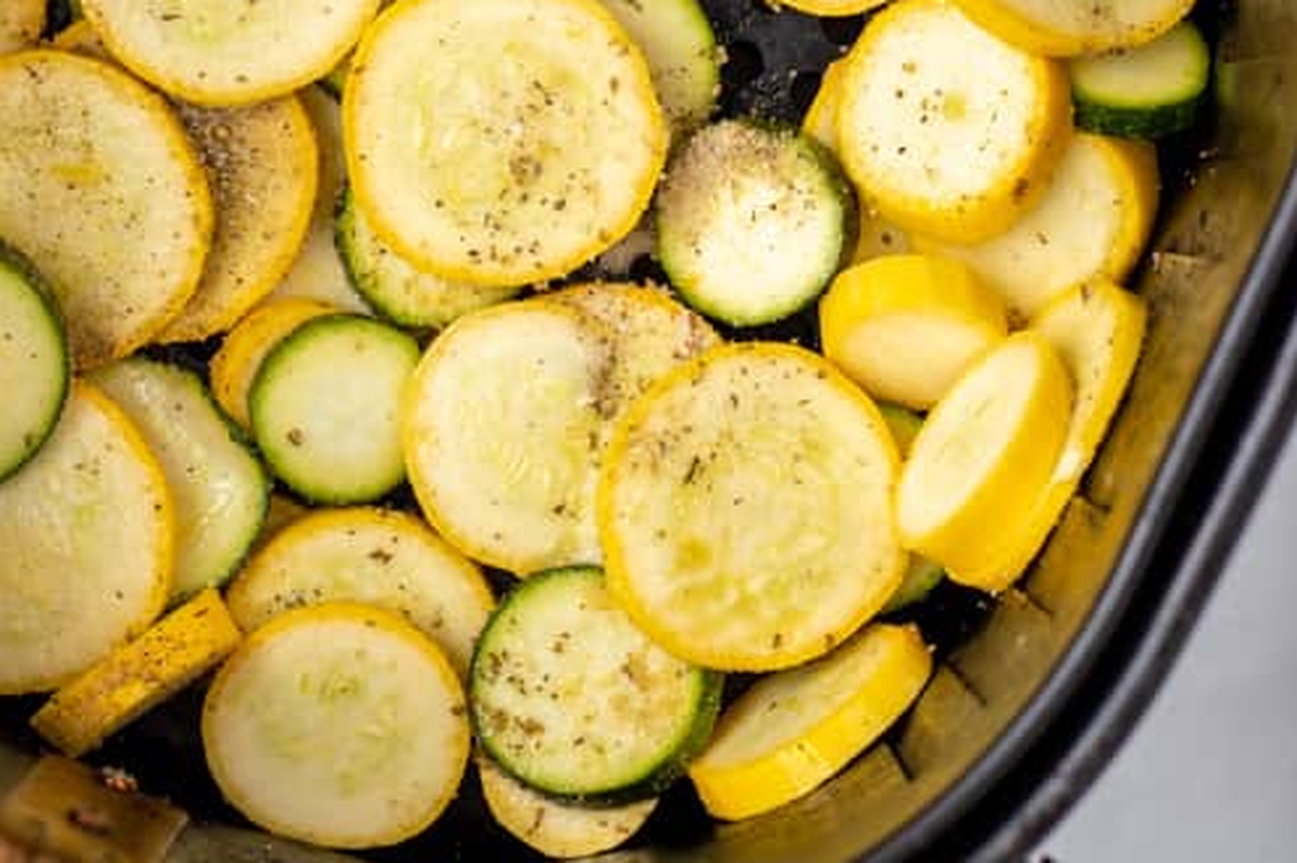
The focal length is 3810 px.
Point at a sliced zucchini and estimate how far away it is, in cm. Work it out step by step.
Position in the image: (751, 509)
Endpoints: (732, 666), (769, 345)
Span in pixels = sqrt((769 - 732)**2 + (666 - 345)**2) = 323 px
Real span ~ 4.8 cm
Depth = focal length * real span / span in pixels = 3810 * 4.8 / 323 = 56.6 cm
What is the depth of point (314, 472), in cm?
58.5
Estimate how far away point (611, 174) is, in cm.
57.5
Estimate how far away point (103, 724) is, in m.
0.57
